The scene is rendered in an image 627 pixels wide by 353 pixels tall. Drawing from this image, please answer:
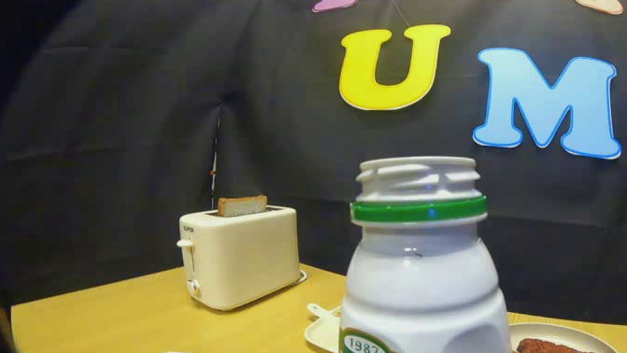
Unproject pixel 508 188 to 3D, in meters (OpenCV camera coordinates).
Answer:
(0.403, 0.016, 0.548)

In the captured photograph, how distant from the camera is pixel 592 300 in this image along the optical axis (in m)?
0.389

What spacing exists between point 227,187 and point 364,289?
1093 mm

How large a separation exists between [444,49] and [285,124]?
0.525 metres

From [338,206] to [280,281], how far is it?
1.008ft

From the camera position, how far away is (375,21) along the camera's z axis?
843 mm

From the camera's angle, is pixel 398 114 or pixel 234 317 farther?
pixel 398 114

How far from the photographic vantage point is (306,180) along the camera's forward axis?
88.2 cm

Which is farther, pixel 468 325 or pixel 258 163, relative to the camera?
pixel 258 163

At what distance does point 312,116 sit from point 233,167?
0.384 metres

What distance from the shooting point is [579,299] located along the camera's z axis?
409 mm

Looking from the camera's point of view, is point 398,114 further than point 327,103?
No

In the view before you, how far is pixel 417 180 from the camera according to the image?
0.250 ft

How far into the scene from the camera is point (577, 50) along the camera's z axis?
47.8 cm

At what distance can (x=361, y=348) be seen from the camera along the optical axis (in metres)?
0.072

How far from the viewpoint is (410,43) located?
0.754m

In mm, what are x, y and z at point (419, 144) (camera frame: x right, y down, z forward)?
(242, -91, 691)

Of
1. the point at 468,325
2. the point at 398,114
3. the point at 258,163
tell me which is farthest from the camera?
the point at 258,163

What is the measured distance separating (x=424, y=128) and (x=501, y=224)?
12.40 inches

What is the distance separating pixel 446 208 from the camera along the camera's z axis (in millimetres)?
70

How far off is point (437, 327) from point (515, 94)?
696 mm

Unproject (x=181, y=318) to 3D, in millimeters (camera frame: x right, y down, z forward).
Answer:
(-252, 247, 442)

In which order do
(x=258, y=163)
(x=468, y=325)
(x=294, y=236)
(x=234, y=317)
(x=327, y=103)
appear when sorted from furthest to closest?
(x=258, y=163) → (x=327, y=103) → (x=294, y=236) → (x=234, y=317) → (x=468, y=325)
